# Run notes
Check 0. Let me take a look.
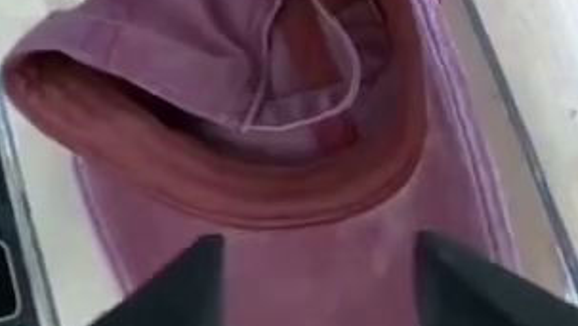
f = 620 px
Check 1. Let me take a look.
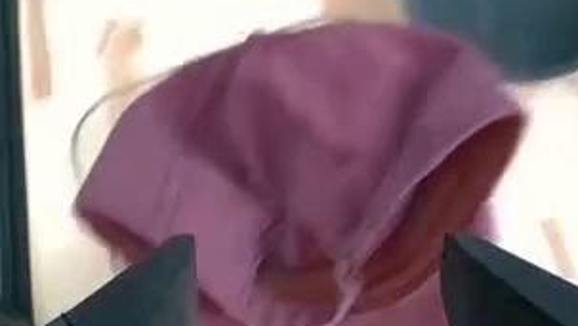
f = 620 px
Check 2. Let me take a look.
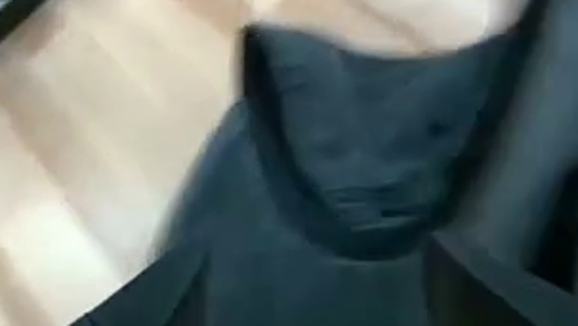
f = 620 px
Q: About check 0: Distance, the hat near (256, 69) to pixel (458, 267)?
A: Around 6.7 inches.
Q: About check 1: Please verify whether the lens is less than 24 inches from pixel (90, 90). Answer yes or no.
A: yes
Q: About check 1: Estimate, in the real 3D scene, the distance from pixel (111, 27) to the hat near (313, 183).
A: My estimate is 10.0 inches.
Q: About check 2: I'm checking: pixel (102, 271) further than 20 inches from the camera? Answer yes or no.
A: no
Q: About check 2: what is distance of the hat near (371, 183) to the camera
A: Approximately 10.7 inches.
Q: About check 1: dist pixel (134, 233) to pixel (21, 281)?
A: Estimated: 7.7 inches.
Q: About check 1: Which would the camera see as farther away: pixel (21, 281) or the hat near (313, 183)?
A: I think pixel (21, 281).
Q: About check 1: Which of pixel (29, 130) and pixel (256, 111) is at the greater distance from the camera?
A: Pixel (29, 130) is deeper.
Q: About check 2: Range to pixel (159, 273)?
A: 3.4 inches.
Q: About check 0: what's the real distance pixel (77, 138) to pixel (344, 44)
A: Straight line: 4.2 inches.
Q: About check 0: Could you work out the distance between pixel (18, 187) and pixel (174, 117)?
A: About 6.0 inches.
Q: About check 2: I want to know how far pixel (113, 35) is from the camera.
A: About 17.1 inches from the camera.
